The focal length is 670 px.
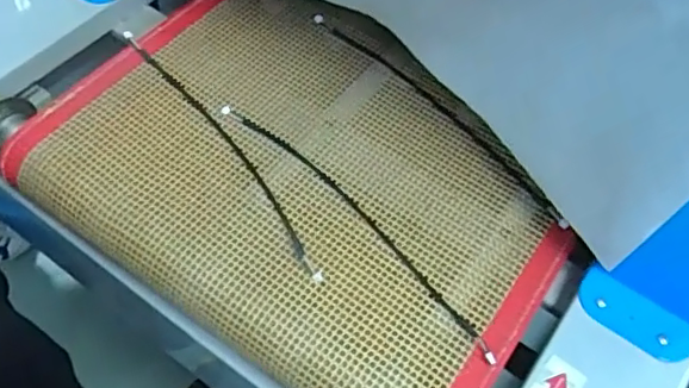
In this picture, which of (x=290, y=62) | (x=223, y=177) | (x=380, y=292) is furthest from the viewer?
(x=290, y=62)

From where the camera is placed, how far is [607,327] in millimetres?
450

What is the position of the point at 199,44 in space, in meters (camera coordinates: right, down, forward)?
(-0.126, -0.130, 0.583)

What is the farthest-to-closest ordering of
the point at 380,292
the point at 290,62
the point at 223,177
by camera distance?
the point at 290,62 > the point at 223,177 > the point at 380,292

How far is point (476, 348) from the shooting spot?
44.1cm

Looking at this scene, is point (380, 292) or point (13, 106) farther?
point (13, 106)

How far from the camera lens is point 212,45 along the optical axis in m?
0.581

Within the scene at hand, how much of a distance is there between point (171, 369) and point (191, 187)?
1.791ft

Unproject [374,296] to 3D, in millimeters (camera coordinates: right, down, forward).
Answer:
(21, 71, 462)

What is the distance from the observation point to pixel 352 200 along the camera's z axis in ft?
1.675

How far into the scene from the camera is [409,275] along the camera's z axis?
0.472 metres

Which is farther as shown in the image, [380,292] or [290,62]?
[290,62]

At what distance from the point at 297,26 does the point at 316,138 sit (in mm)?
121

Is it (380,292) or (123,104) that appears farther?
(123,104)

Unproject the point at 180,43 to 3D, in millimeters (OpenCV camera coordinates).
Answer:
(-142, -131, 582)

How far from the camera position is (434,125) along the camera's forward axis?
1.825 feet

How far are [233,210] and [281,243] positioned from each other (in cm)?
4.8

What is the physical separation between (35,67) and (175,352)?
53.3 centimetres

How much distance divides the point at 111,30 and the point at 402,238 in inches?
12.72

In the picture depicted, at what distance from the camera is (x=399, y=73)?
0.580 metres

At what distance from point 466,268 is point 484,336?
54 millimetres

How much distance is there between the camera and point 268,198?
1.639ft

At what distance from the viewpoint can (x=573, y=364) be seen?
1.418ft
